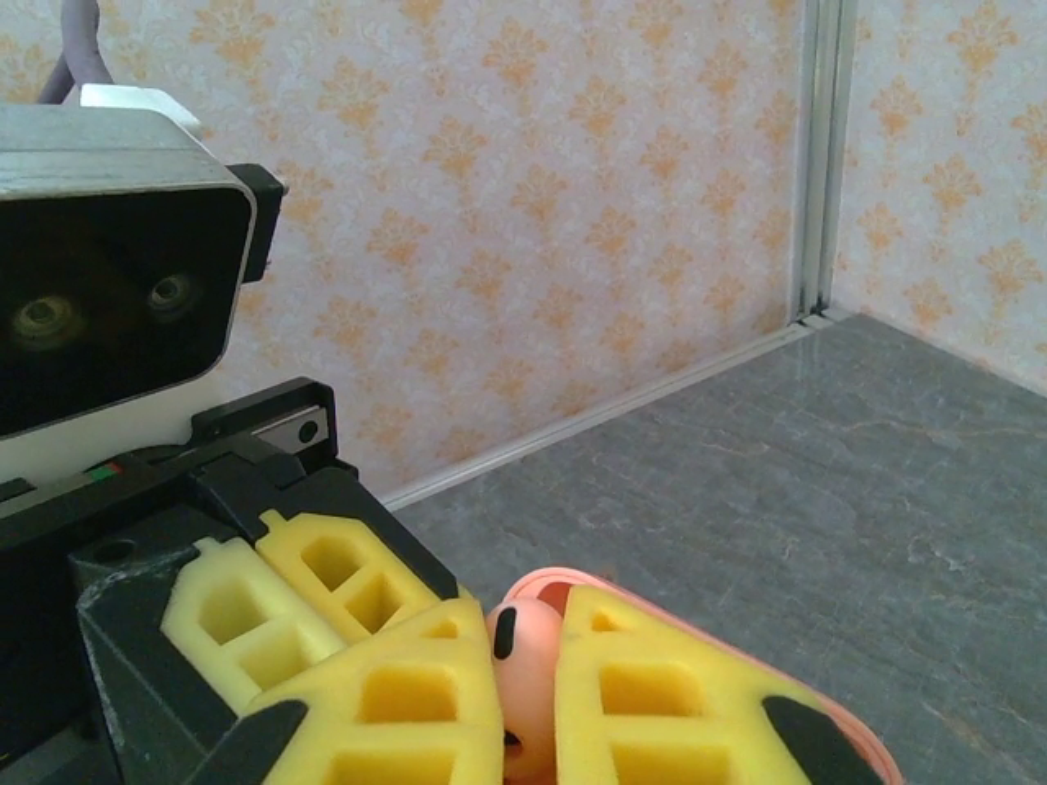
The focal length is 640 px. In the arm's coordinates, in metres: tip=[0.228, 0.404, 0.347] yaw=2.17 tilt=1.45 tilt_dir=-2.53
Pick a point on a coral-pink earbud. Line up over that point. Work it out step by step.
Coral-pink earbud: at (532, 663)
Spot straight below the gripper: below the picture
Offset right in the picture ≈ 0.001 m
Offset up in the picture ≈ -0.008 m (measured parallel to the ground, though from here the point appears above the landing spot)
Picture right, in the arm's axes = (cos(yaw), sin(yaw)) = (cos(2.17), sin(2.17)) = (-0.564, 0.826)
Picture up, in the arm's axes = (-sin(yaw), cos(yaw)) = (-0.826, -0.564)
Move = offset right × picture right + offset up × picture up = 0.001 × (-0.564, 0.826) + (-0.008) × (-0.826, -0.564) = (0.006, 0.005) m
New position = tip + move = (0.228, 0.404) + (0.006, 0.005) = (0.234, 0.409) m
Distance to move = √(0.006² + 0.005²) = 0.008 m
Lined up before moving (within 0.02 m)? 0.008 < 0.02, so yes
